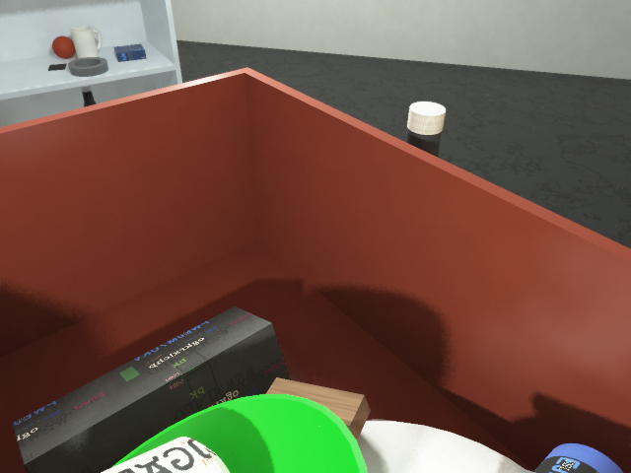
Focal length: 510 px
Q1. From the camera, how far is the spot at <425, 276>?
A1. approximately 17 inches

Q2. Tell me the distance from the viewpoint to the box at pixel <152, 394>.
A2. approximately 14 inches

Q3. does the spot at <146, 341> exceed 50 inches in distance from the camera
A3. no

